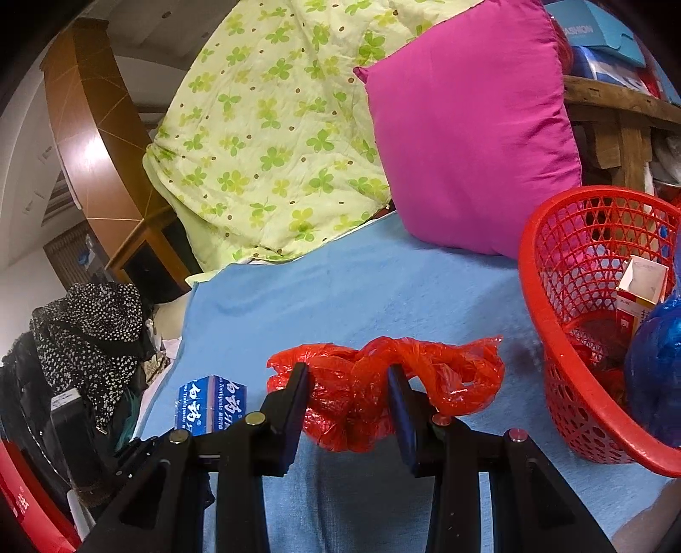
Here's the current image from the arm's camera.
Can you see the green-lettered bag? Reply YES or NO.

NO

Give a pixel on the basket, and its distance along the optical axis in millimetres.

(553, 272), 166mm

